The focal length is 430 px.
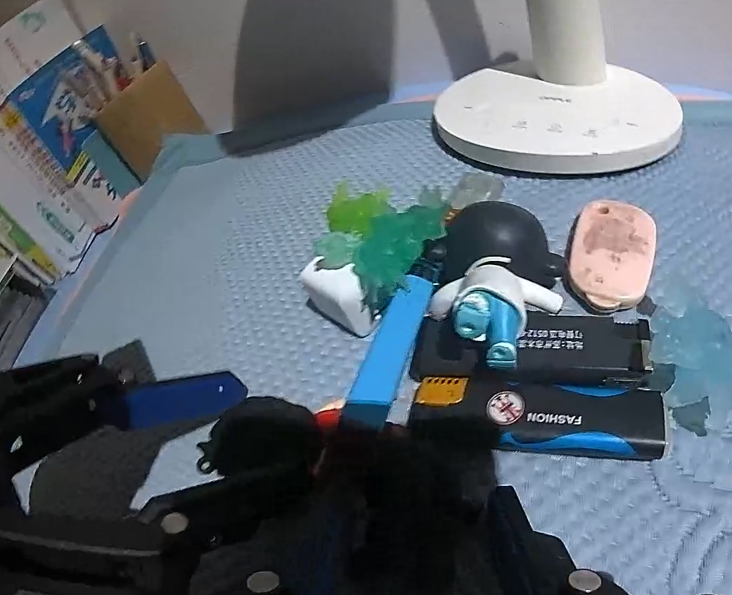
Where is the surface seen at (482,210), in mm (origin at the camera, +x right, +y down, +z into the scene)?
(41, -32, 151)

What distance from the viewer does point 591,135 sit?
0.640 ft

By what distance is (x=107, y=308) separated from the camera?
28.4 centimetres

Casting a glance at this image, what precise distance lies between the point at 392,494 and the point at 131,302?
0.773ft

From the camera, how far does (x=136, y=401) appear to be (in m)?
0.14

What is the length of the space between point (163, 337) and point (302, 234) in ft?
0.32

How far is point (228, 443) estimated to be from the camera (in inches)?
5.44

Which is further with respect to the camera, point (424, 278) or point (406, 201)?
point (406, 201)

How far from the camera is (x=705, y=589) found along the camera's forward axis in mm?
72

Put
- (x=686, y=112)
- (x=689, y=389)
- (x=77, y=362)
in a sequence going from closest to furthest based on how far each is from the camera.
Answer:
1. (x=689, y=389)
2. (x=77, y=362)
3. (x=686, y=112)

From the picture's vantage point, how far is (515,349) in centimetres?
12.1

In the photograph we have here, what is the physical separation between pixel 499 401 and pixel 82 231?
1.585 feet

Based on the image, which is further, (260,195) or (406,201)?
(260,195)

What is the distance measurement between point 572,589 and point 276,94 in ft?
1.53

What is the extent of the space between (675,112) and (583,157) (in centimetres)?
8.6

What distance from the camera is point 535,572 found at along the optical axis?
0.226 ft

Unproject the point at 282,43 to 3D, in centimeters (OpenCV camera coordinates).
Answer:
(-8.6, -25.1, 36.5)

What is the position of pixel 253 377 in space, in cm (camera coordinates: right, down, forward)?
(-5.0, 3.4, 18.4)

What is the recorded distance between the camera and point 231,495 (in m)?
0.11

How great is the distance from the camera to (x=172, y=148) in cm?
39.2

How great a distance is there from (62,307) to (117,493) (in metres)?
0.28

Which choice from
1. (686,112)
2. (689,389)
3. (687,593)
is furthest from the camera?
(686,112)

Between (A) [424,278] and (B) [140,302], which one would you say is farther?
(B) [140,302]
